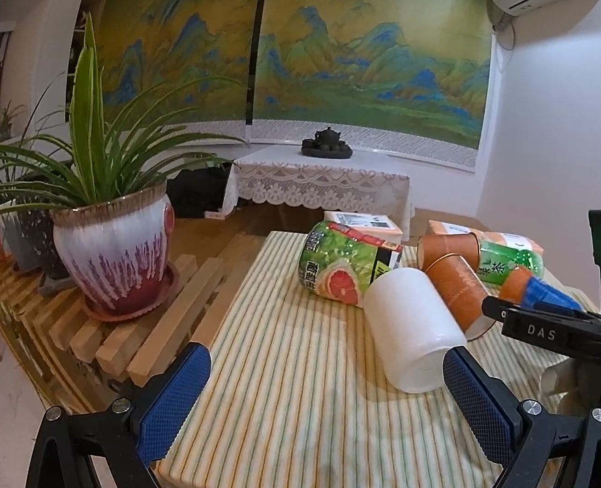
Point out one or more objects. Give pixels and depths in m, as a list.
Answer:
- grapefruit-label bottle (344,261): 0.281 m
- white cup (411,328): 0.192 m
- potted plant (115,252): 0.243 m
- striped tablecloth (289,408): 0.195 m

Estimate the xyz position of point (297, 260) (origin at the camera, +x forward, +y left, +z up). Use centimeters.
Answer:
(41.0, 0.5, -2.4)

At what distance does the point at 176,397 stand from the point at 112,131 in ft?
1.070

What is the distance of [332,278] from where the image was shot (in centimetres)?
28.6

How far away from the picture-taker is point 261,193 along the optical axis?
1.153 metres

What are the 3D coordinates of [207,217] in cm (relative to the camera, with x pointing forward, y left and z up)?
(140.3, 47.9, 13.8)

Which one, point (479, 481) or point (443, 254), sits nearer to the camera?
point (479, 481)

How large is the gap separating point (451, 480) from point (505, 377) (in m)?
0.137

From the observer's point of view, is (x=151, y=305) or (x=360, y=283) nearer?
(x=360, y=283)

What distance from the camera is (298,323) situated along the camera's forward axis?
11.39 inches

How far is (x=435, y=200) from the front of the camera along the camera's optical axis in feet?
5.694

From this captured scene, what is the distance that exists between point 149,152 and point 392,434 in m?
0.355

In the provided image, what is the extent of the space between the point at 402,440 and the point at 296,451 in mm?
80

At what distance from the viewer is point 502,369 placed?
0.713 feet

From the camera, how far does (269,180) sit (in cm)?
112.5

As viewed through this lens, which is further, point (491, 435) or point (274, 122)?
point (274, 122)

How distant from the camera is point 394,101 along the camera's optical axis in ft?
4.961

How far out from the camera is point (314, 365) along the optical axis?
238 millimetres
